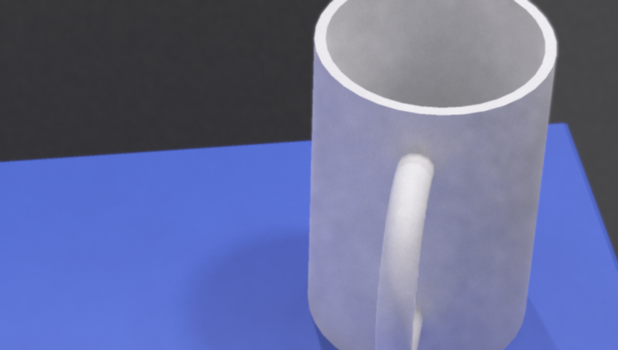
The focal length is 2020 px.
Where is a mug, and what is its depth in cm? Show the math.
Location: (426, 170)
Endpoints: (311, 171), (541, 177)
Size in pixels = sqrt((541 - 311)^2 + (177 - 171)^2) = 230 px
True size ≈ 6.5 cm
Distance = focal length * true size / size in pixels = 2020 * 6.5 / 230 = 57.1 cm
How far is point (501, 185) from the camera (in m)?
0.555
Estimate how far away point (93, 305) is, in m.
0.614
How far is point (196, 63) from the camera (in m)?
0.898
